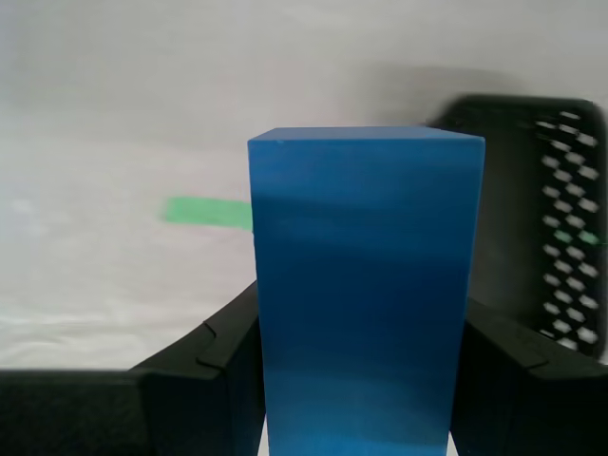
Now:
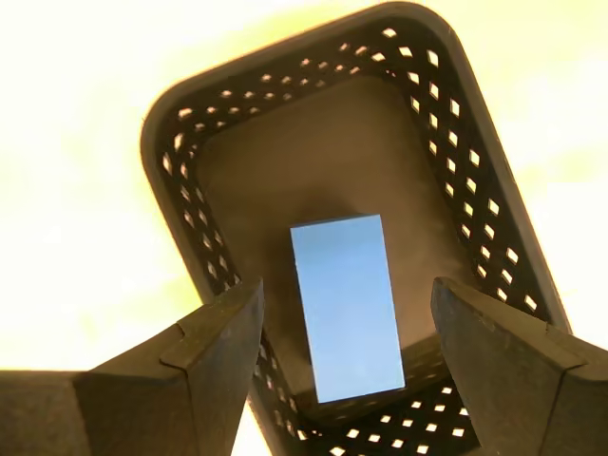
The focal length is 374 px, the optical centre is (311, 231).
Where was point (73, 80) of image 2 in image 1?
[354, 53]
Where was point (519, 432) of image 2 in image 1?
on the gripper
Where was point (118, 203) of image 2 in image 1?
hidden
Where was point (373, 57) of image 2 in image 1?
[538, 122]
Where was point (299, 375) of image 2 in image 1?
hidden
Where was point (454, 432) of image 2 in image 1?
hidden
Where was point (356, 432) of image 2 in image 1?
hidden
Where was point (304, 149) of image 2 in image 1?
hidden
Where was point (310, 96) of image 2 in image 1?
[486, 129]
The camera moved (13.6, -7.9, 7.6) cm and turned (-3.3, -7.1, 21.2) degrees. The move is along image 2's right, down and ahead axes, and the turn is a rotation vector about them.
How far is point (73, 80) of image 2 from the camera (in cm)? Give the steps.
Match in image 1: (354, 53)
Lens distortion: small
With the camera's turn undone = (354, 53) rotated by (3.3, 7.1, -21.2) degrees = (328, 12)
Parallax in x = 328 − 73 = 255 px
Pixels from centre = 328 − 311 = 17 px
Depth = (focal length × move right − pixels from centre × move ahead) ÷ parallax = (374 × 13.6 − 17 × 7.6) ÷ 255 = (5086.4 − 129.2) ÷ 255 = 4957.2 ÷ 255 = 19.4 cm
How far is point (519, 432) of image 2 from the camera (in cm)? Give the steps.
Match in image 1: it moves with the camera, so can't triangulate
Estimated depth ≈ 6.8 cm
